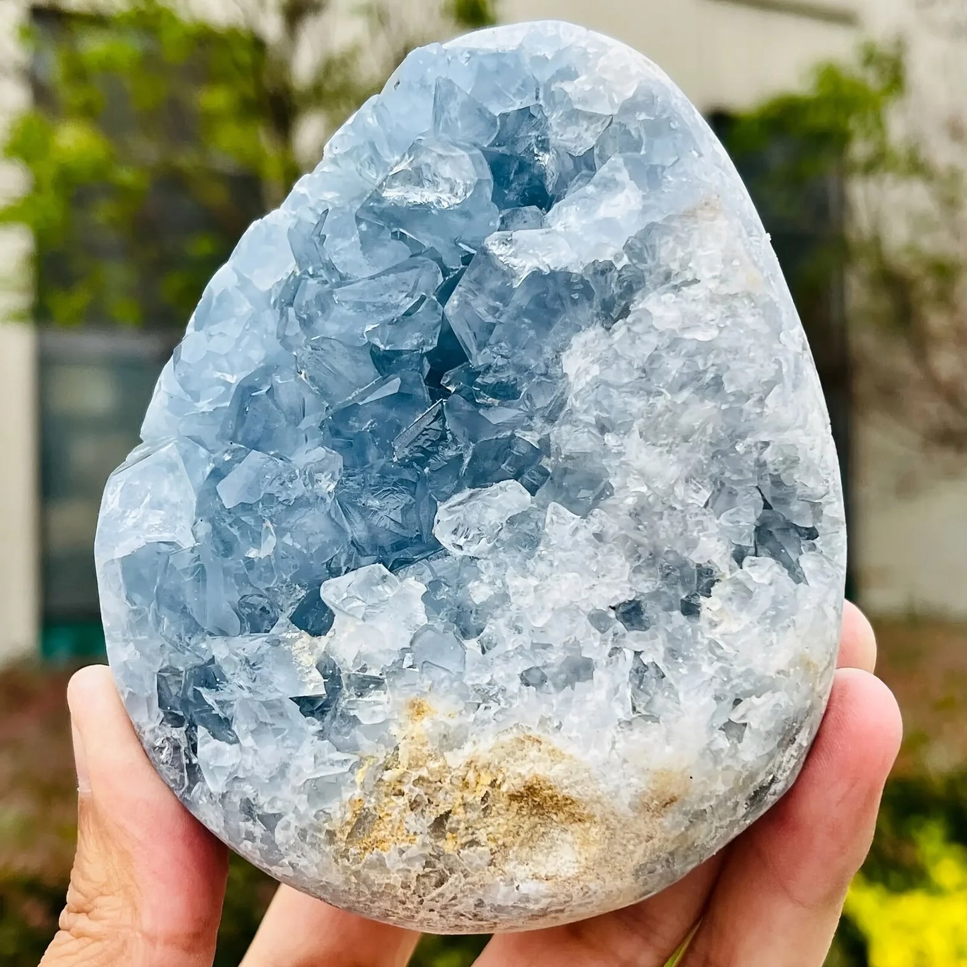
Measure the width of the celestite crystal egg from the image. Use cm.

approximately 8.9cm

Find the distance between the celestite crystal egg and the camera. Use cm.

approximately 18.0cm

